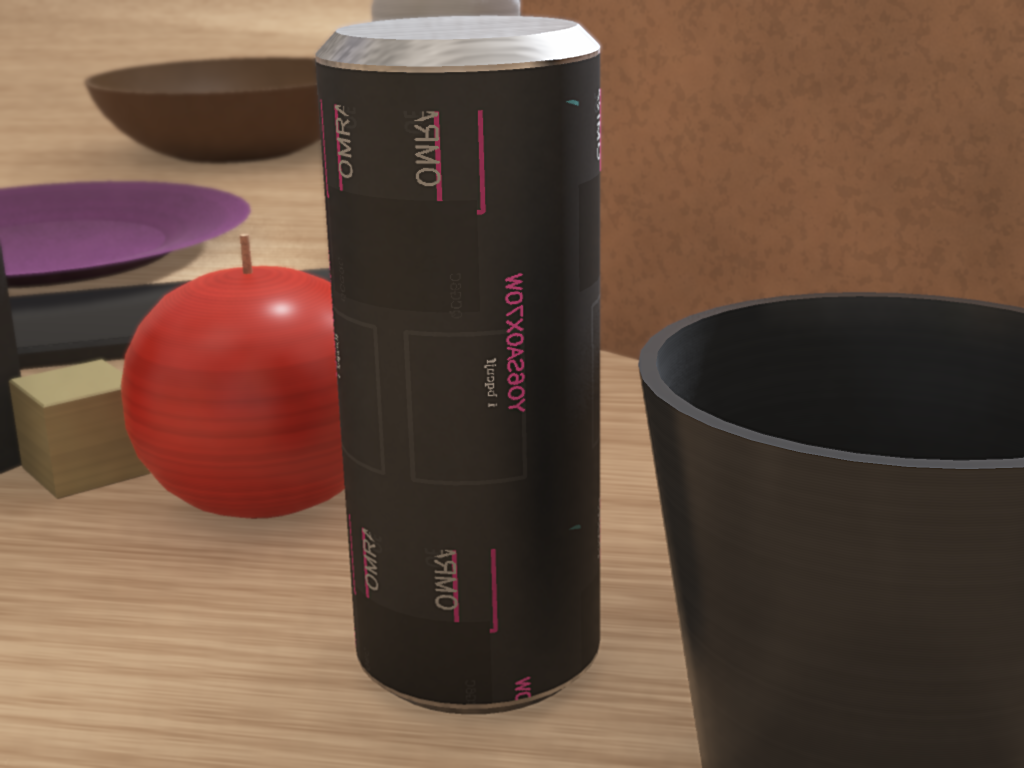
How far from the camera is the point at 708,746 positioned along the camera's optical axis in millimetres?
243

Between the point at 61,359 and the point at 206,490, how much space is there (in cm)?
17.3

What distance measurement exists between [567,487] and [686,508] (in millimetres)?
51

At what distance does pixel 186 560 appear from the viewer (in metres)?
0.348

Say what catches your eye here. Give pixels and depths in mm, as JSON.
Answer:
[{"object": "block", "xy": [74, 428], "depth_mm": 382}]

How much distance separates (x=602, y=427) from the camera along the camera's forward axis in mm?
427

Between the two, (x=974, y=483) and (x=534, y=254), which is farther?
(x=534, y=254)

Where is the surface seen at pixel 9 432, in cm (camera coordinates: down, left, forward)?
(1.4, 14.7, 40.2)

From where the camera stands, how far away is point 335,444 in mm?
347

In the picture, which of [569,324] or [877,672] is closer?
[877,672]

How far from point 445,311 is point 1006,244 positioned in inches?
7.94

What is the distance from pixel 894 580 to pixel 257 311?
0.191 m

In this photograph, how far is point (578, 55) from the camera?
0.243m

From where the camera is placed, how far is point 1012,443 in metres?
0.258

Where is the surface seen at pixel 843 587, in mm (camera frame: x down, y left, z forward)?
(30, -49, 202)

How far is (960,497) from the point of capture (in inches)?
7.49

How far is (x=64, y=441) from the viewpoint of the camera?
0.382m

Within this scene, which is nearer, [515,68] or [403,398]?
[515,68]
